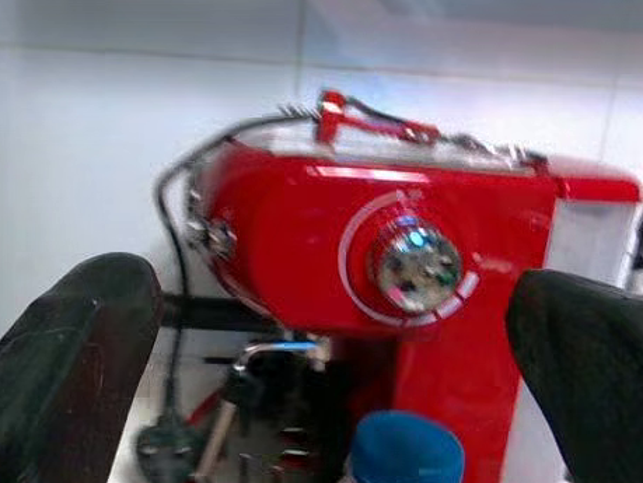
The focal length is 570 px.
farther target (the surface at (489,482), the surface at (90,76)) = surface at (90,76)
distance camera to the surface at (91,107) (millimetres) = 480
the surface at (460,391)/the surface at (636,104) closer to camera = surface at (460,391)
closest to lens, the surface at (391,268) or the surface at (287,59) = surface at (391,268)
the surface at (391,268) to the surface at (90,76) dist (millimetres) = 337
